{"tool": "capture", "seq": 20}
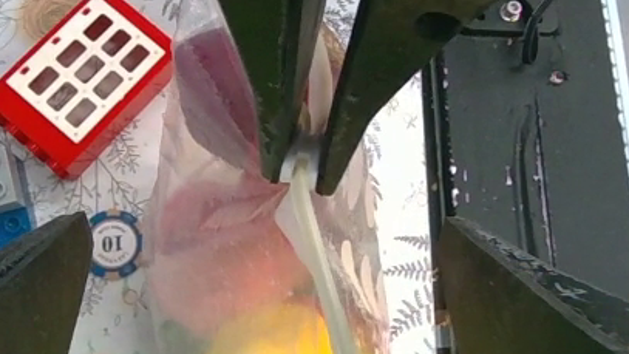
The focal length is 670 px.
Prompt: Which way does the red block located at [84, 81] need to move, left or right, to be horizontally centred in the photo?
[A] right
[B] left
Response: [A] right

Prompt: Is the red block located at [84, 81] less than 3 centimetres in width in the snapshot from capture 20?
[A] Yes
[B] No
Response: [B] No

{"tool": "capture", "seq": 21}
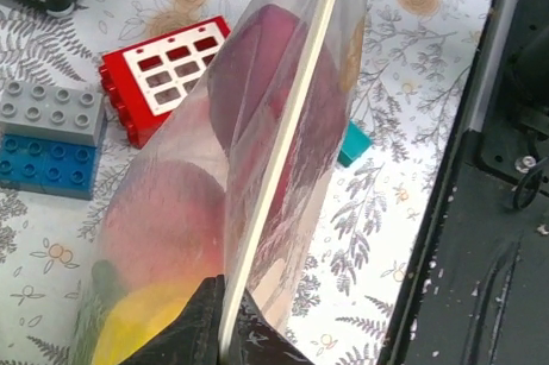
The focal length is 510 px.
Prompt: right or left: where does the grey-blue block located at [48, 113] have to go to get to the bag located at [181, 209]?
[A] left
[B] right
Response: [B] right

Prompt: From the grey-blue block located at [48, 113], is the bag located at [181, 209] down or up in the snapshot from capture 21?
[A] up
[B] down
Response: [B] down

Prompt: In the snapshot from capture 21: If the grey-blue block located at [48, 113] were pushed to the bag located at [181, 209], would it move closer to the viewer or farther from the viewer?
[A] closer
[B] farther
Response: [A] closer

